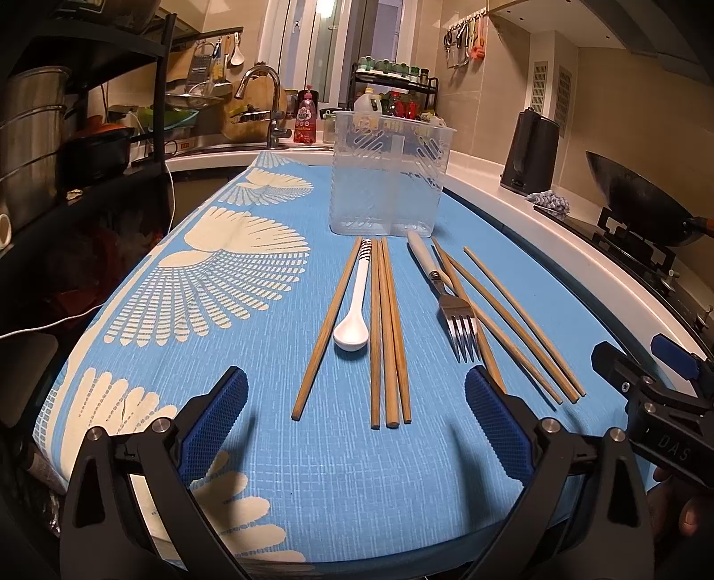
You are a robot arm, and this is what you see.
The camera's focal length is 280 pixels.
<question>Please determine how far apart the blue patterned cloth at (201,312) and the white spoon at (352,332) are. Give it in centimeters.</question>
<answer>11.6</answer>
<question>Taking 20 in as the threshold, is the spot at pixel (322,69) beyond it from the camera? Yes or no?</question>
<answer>Yes.</answer>
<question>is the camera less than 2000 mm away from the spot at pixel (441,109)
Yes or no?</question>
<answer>Yes.</answer>
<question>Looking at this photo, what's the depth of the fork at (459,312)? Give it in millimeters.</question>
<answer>197</answer>
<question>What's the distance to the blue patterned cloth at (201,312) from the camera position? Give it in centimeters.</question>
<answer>18.3</answer>
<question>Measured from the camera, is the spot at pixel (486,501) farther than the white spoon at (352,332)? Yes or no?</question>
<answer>No.</answer>
